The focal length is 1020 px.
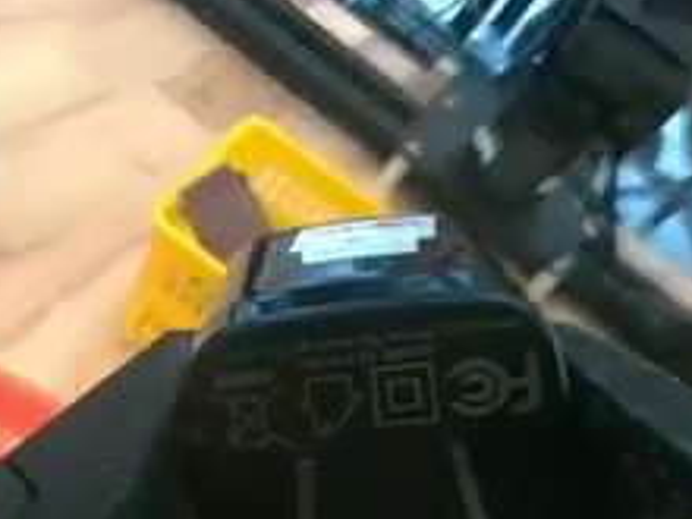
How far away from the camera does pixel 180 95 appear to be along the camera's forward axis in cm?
53.3

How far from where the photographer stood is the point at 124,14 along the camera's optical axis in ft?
1.856

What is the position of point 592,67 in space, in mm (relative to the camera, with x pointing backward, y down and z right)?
(-546, -103, 130)

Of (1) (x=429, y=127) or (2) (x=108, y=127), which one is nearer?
(2) (x=108, y=127)

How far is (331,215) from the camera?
437 mm

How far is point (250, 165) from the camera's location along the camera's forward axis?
0.429 m

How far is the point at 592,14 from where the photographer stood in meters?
0.537

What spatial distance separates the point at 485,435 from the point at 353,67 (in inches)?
22.77

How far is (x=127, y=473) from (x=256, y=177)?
0.367 meters

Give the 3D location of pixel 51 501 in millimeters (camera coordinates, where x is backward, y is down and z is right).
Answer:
(-67, 16, -20)

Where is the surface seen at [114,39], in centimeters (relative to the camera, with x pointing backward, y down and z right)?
(-53.6, -11.8, -12.5)

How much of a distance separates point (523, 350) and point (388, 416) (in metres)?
0.013

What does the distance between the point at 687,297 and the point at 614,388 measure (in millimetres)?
647

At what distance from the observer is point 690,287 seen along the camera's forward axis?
0.725 m

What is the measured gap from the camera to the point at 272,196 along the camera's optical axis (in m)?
0.439

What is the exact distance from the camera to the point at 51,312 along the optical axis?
0.359 meters

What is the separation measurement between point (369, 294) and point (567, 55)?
0.482 m

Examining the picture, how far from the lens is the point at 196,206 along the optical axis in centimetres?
34.7
